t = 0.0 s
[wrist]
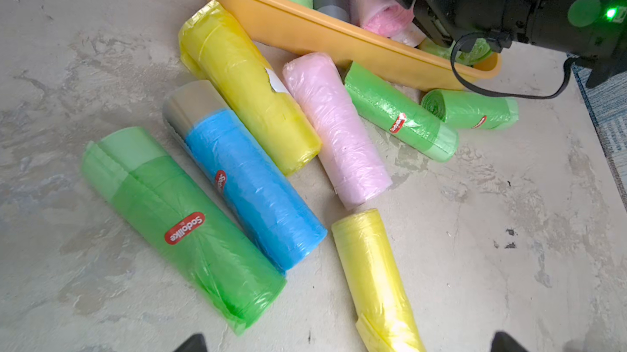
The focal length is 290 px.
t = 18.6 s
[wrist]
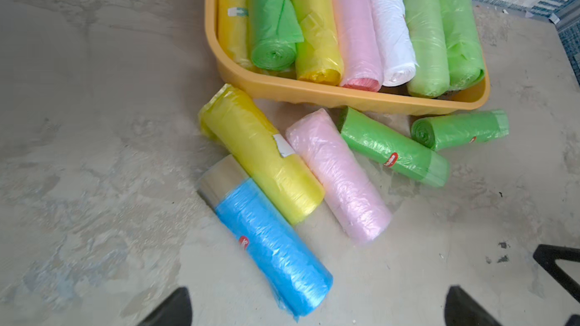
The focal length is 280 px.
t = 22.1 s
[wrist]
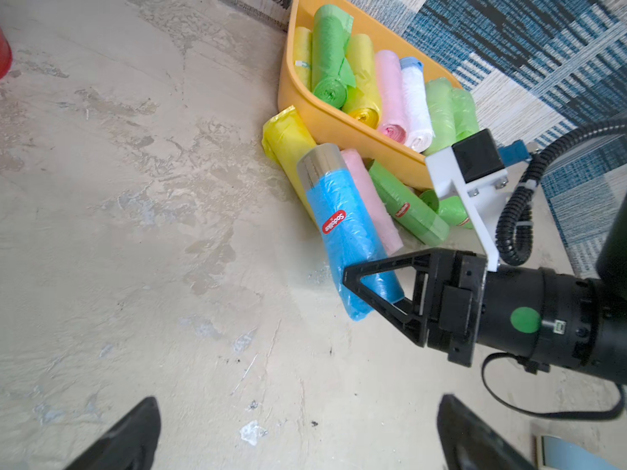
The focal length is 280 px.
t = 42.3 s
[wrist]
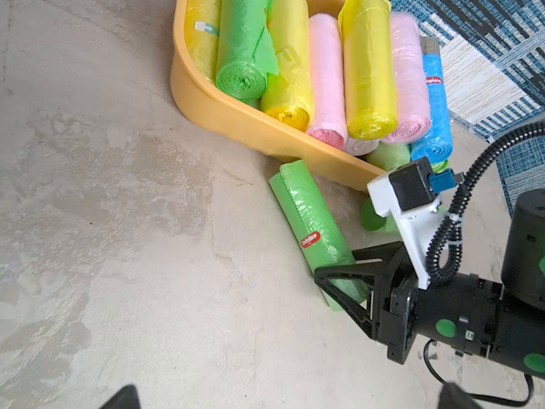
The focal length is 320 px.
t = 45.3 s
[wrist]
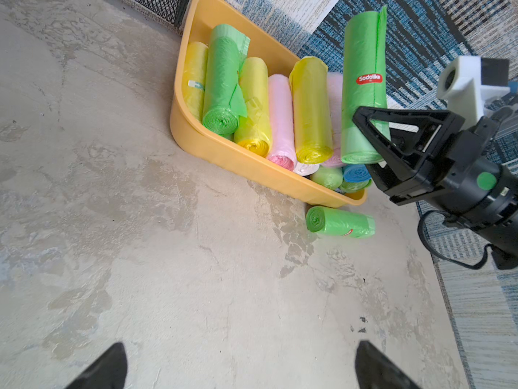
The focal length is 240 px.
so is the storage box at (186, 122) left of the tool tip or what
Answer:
Yep
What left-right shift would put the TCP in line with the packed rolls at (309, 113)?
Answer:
8.8 cm right
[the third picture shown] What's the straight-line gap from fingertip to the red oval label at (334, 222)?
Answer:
~17.9 cm
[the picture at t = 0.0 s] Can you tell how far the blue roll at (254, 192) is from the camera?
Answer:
~21.1 cm
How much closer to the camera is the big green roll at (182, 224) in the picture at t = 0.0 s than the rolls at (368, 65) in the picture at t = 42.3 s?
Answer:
11.5 cm
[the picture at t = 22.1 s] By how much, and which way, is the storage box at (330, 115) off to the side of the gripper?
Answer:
3.5 cm right
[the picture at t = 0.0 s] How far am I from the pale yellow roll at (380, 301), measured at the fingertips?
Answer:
~14.4 cm
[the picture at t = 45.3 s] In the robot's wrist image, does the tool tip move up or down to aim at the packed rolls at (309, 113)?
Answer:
Up
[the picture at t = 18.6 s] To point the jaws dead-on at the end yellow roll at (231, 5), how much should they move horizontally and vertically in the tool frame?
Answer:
8.9 cm left, 7.5 cm up
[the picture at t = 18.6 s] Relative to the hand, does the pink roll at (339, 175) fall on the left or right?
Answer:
Right
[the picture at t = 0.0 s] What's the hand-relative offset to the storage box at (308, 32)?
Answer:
3.7 cm left, 8.0 cm up, 22.8 cm forward
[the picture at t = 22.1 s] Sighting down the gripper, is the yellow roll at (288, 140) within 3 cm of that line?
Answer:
Nope
